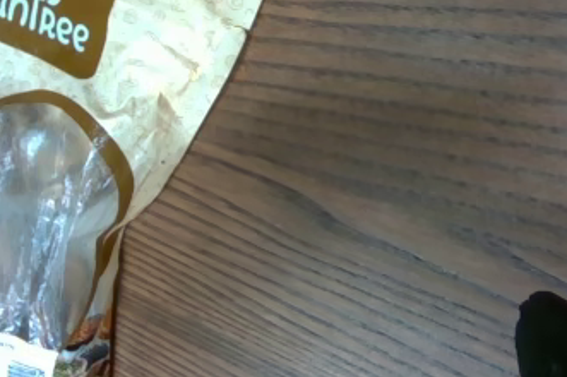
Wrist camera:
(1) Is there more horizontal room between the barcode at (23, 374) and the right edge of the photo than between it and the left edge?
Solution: Yes.
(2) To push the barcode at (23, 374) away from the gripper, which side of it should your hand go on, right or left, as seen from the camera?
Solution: Right.
